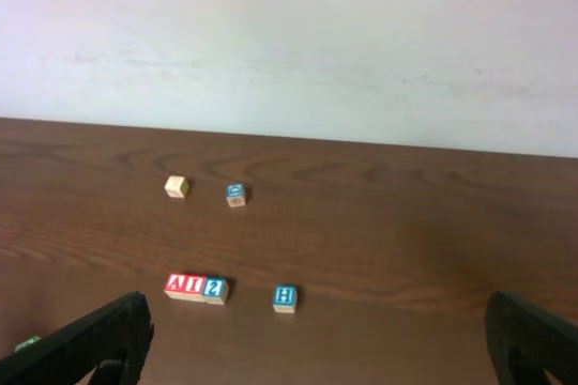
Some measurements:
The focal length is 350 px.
The approach depth from the fingertips to the block located at <286, 290> is about 0.34 metres.
The block located at <286, 290> lies to the gripper's left.
